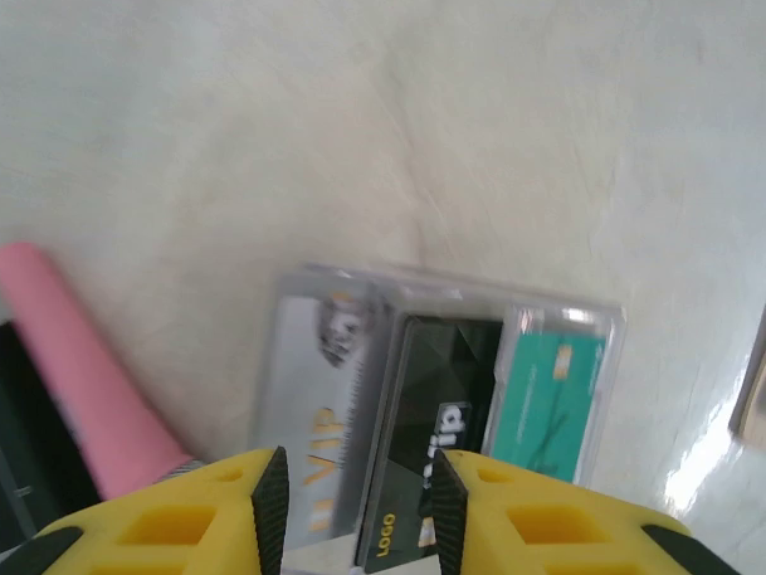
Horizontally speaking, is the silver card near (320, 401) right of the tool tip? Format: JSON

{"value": false}

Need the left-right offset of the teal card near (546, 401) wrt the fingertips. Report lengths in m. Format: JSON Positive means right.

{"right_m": 0.065}

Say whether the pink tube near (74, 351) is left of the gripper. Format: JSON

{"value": true}

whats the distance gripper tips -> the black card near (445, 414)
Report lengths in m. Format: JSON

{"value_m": 0.080}

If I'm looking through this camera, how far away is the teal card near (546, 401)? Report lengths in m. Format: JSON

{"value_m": 0.170}

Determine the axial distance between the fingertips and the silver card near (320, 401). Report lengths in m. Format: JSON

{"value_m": 0.059}

